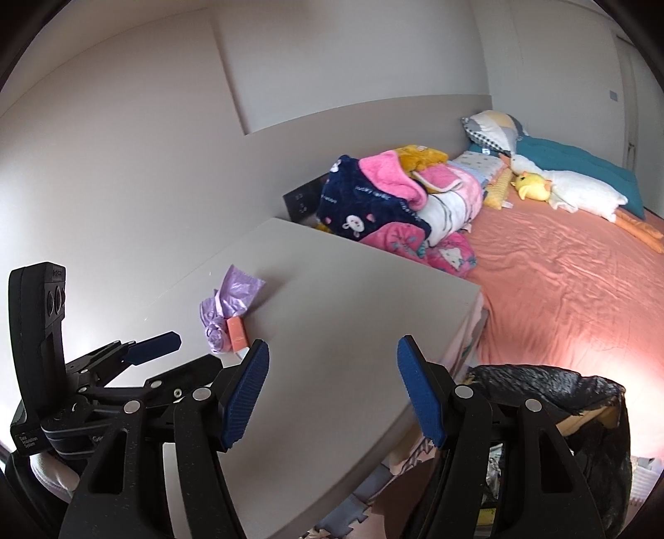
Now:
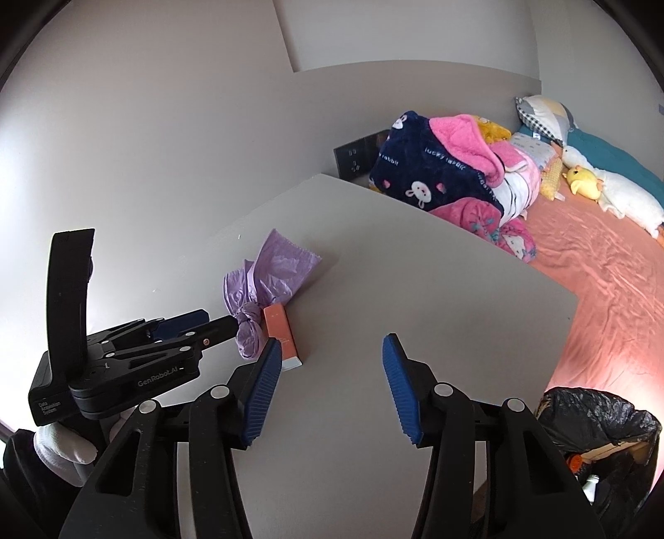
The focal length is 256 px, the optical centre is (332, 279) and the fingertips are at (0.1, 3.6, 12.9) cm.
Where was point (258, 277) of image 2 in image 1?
[222, 299]
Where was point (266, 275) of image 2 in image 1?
[227, 296]
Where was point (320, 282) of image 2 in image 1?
[271, 300]
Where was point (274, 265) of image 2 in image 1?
[233, 289]
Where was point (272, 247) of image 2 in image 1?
[231, 277]
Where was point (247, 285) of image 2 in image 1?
[215, 306]
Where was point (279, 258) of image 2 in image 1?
[236, 284]
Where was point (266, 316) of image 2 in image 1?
[229, 326]
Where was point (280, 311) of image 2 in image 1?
[238, 321]
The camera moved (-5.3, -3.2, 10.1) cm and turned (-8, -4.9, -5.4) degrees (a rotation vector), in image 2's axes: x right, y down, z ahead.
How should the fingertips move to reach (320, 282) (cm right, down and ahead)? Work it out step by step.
In image 1: (271, 300)
Lens distortion: too large to triangulate
Depth: about 28.4 cm
Right of the camera = (x - centre x) * depth / focal length = (320 - 332) * 28.4 / 256 = -1.3 cm
Down from the camera = (y - centre y) * depth / focal length = (282 - 279) * 28.4 / 256 = 0.3 cm
Offset = (right, down, depth) - fingertips = (-1.3, 0.3, 28.4) - (0.1, 3.6, 12.9) = (-1.4, -3.3, 15.5) cm
Between the fingers? no
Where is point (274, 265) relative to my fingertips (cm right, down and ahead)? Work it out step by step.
In image 1: (233, 289)
Lens distortion: too large to triangulate
Depth: about 26.6 cm
Right of the camera: about -6.2 cm
Down from the camera: about -1.5 cm
Offset = (right, down, depth) - fingertips = (-6.2, -1.5, 26.6) - (0.1, 3.6, 12.9) = (-6.3, -5.1, 13.7) cm
Between the fingers? no
